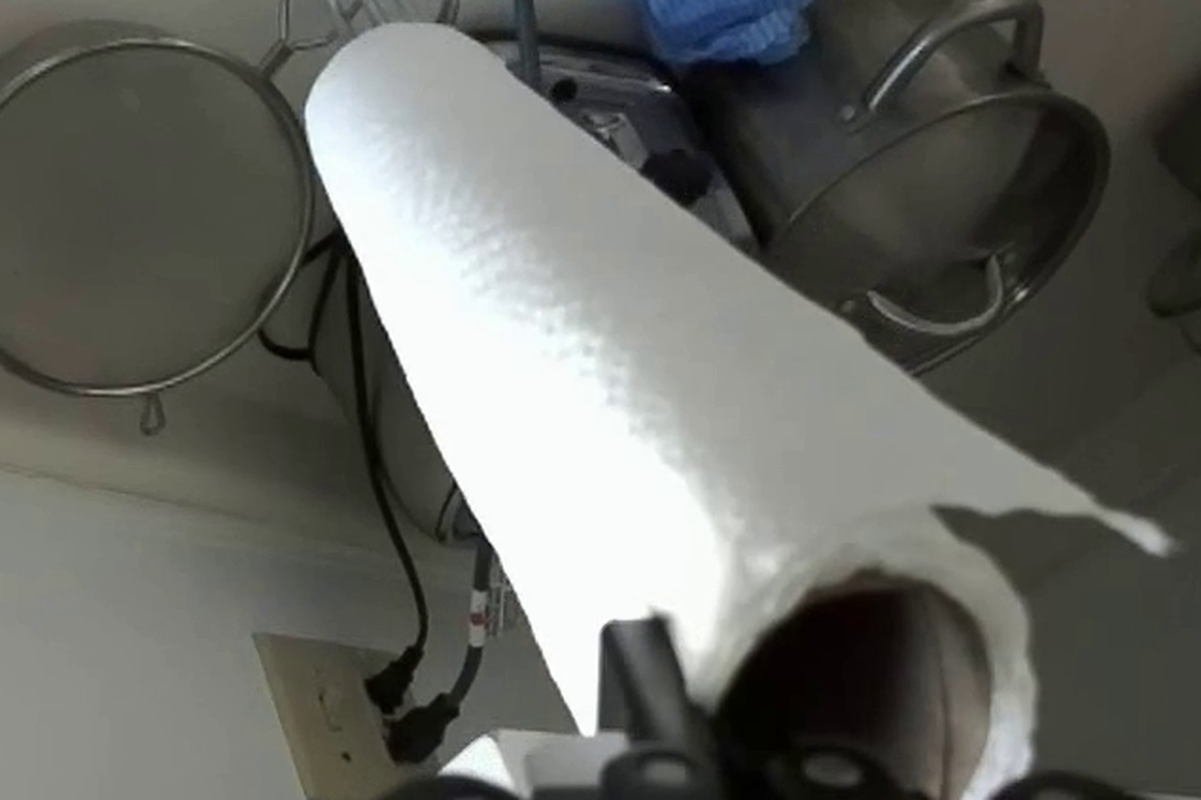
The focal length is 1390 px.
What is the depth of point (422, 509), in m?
0.81
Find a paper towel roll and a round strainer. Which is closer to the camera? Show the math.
Paper towel roll: pixel (702, 454), depth ≈ 16.1 cm
Round strainer: pixel (114, 186), depth ≈ 72.0 cm
Compare the depths: 16.1 < 72.0
Closer: paper towel roll
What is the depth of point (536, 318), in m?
0.19
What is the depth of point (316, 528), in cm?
91.6
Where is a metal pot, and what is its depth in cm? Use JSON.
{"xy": [912, 157], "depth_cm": 74.4}
